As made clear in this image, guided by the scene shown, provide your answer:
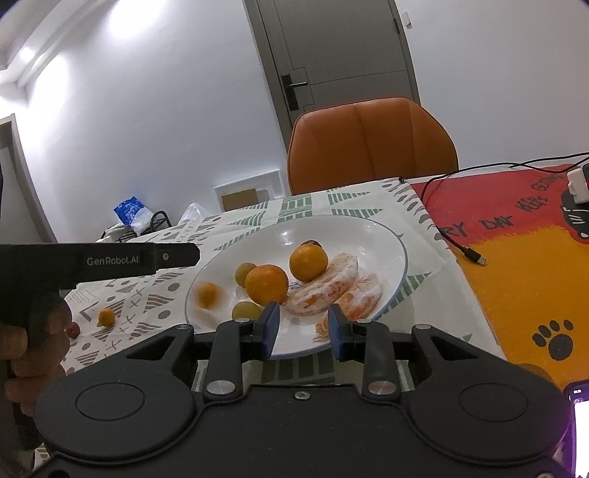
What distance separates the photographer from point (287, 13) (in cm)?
122.0

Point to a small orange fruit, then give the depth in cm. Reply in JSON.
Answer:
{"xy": [107, 317], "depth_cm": 28.8}

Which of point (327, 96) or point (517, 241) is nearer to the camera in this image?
point (517, 241)

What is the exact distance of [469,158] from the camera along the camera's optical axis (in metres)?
1.073

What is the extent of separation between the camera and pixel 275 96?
1.486m

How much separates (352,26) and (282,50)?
1.477 feet

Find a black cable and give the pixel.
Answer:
(471, 254)

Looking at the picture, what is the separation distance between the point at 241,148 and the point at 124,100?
1.012m

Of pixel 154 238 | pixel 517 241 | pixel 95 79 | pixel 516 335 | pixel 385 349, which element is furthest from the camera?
pixel 95 79

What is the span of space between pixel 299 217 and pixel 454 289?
0.273 meters

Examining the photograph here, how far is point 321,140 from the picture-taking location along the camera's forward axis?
706 mm

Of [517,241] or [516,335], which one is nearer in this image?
[516,335]

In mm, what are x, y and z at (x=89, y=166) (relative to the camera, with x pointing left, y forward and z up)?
(1778, 1721, 639)

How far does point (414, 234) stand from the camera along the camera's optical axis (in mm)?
292

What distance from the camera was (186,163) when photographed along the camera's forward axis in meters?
1.707

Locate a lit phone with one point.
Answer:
(580, 423)

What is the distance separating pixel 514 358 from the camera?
0.139 m

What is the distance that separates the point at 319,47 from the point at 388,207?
1.447m

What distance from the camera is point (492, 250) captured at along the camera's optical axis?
24.8 centimetres

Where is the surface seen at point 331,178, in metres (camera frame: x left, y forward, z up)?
(-0.078, 0.711, 0.169)
